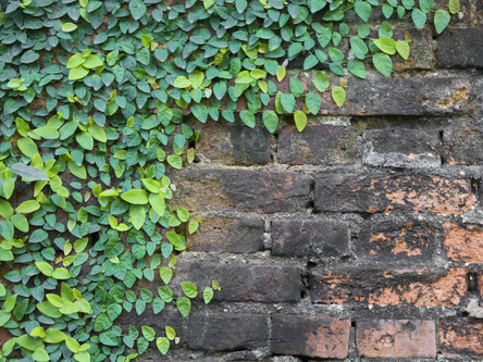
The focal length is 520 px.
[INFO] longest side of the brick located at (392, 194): 23 cm
